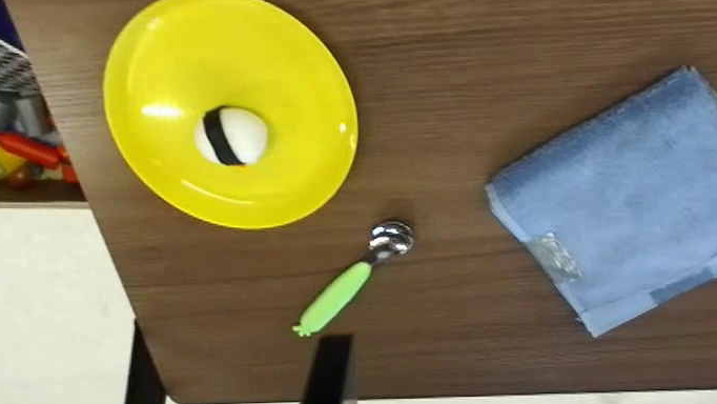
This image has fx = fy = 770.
> please estimate depth for the cloth at <644, 193>
(Unit: cm)
~55.7 cm
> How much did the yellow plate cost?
The price of the plate cannot be determined from the photo.
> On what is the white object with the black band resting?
On the yellow plate.
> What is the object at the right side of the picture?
It is a folded blue cloth.
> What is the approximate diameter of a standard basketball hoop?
About 46 centimetres.
> What's the distance between the green-handled spoon at <336, 298> and the yellow plate at <233, 193>? (Unit: cm)
~12.6 cm
> The green-handled spoon at <336, 298> is it farther from camera than the spot at pixel <7, 381>?
Nope
